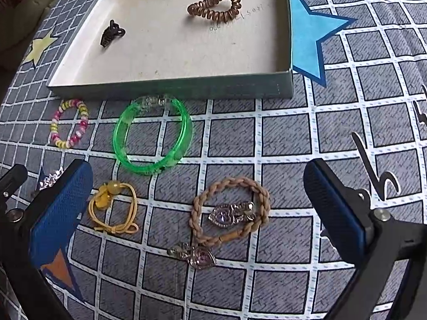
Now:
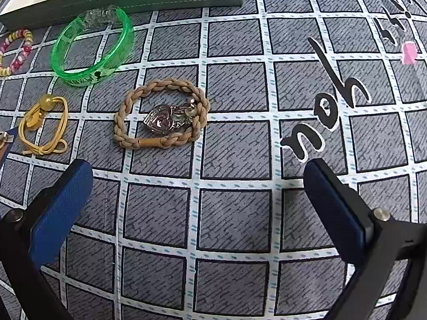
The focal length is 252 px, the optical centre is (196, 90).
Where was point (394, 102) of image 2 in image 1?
[420, 191]
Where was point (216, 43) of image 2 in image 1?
[270, 140]
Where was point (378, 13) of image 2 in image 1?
[418, 94]
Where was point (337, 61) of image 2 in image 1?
[376, 156]
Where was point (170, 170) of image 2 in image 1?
[230, 255]
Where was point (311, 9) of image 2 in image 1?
[356, 99]
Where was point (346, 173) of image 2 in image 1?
hidden
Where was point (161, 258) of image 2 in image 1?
[221, 317]
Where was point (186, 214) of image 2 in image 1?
[242, 287]
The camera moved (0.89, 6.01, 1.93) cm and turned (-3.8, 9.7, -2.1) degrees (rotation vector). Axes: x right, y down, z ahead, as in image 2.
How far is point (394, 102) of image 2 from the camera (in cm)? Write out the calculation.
In image 1: (420, 191)
Lens distortion: too large to triangulate
Depth ≈ 12.2 cm
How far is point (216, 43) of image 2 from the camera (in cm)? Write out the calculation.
In image 1: (270, 140)
Lens distortion: small
Corrected for the turn = (270, 140) rotated by (3.8, -9.7, 2.1) degrees = (223, 123)
Disparity in y = 123 − 43 = 80 px
Pixels from centre = 123 − 90 = 33 px
Depth = (focal length × move down − pixels from centre × move ahead) / disparity = (252 × 6.01 − 33 × 1.93) / 80 = (1514.52 − 63.69) / 80 = 1450.83 / 80 = 18.1 cm
